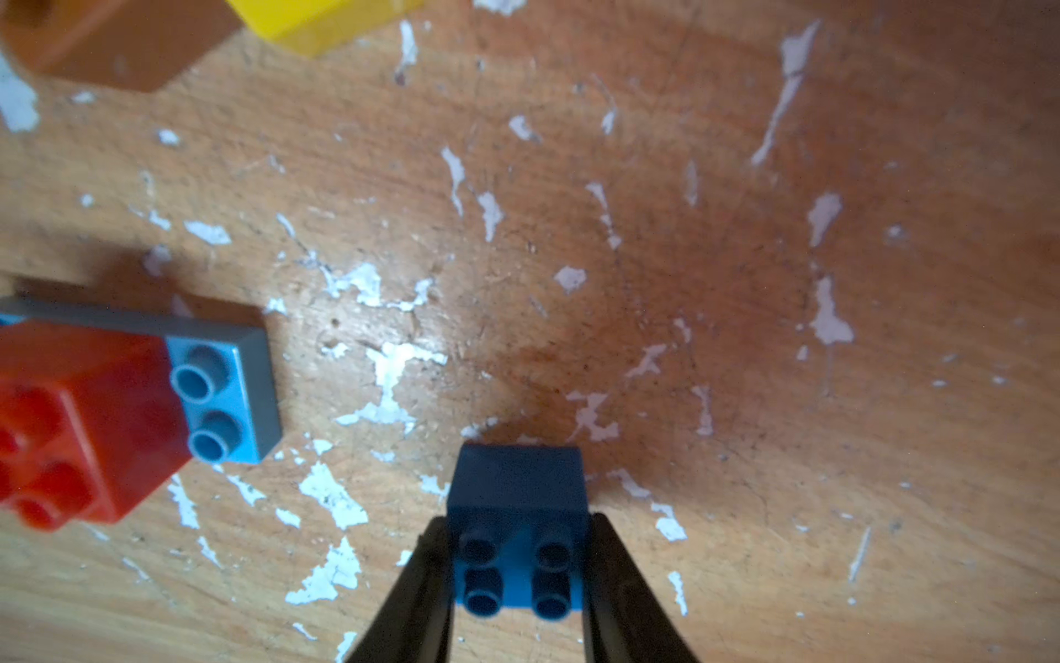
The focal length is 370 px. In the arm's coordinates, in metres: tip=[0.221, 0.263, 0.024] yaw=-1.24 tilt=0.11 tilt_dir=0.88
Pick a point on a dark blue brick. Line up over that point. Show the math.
Dark blue brick: pixel (519, 488)
Going straight down, the gripper lands at: (520, 534)
Error right in the picture ≈ 0.000 m
Error up in the picture ≈ 0.017 m
Picture right, in the arm's axes = (cos(yaw), sin(yaw)) = (cos(-1.24), sin(-1.24)) = (0.325, -0.946)
Picture up, in the arm's axes = (-sin(yaw), cos(yaw)) = (0.946, 0.325)
Move = error right × picture right + error up × picture up = 0.000 × (0.325, -0.946) + 0.017 × (0.946, 0.325) = (0.016, 0.006) m
Target = tip + move = (0.221, 0.263) + (0.016, 0.006) = (0.237, 0.269) m
Length of the move = √(0.016² + 0.006²) = 0.017 m
Lined up to begin with (within 0.02 m)? 0.017 < 0.02, so yes
